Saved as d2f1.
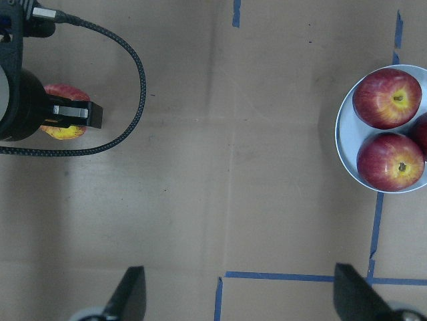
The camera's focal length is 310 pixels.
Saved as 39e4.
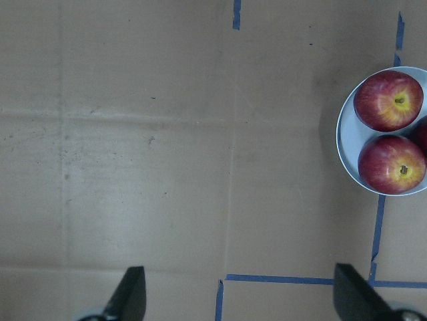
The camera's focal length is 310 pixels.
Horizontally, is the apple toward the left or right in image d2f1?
Right.

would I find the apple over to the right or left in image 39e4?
Right.

